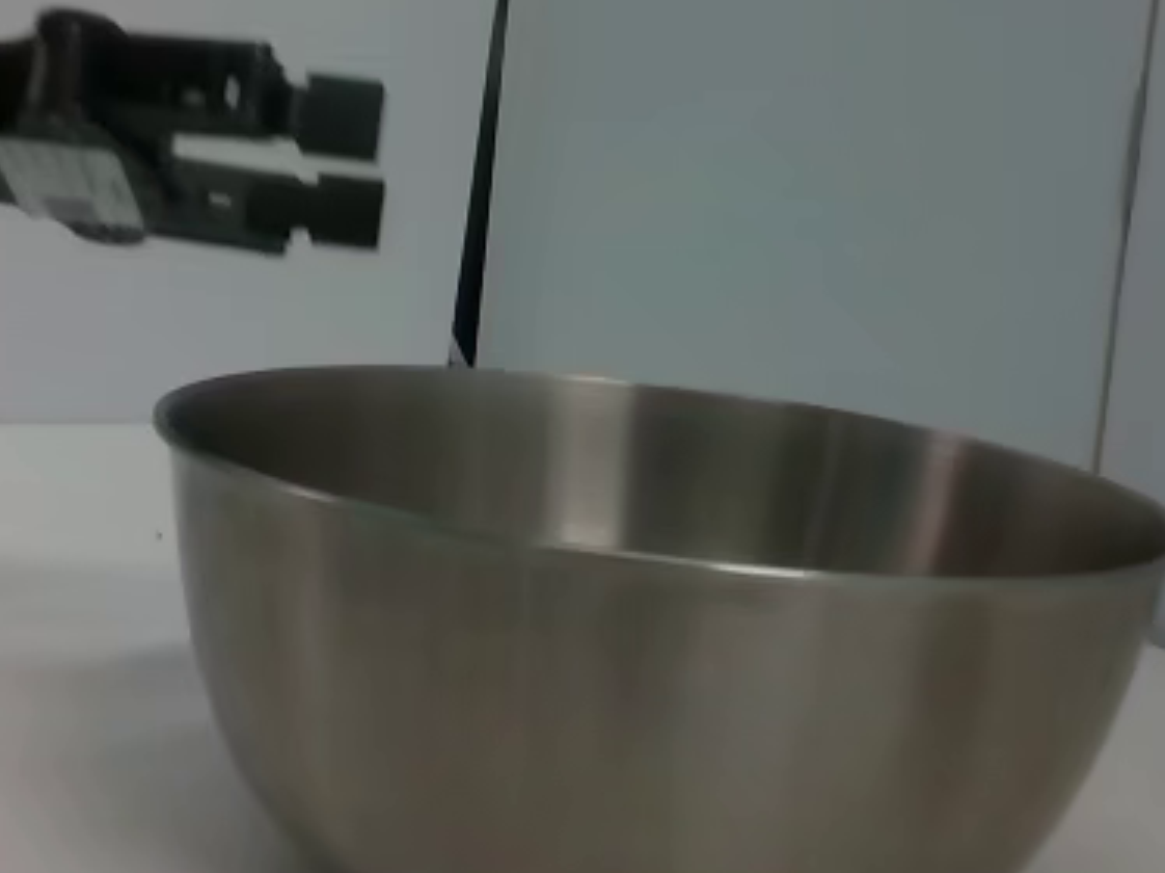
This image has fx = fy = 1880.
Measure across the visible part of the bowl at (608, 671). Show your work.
Physical size: about 17.8 cm
Edge pixels: (191, 624), (1104, 734)
Size in the image = sqrt((1104 - 191)^2 + (734 - 624)^2) = 920 px
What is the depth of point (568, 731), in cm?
32.4
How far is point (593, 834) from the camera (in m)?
0.329
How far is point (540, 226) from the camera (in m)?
1.002
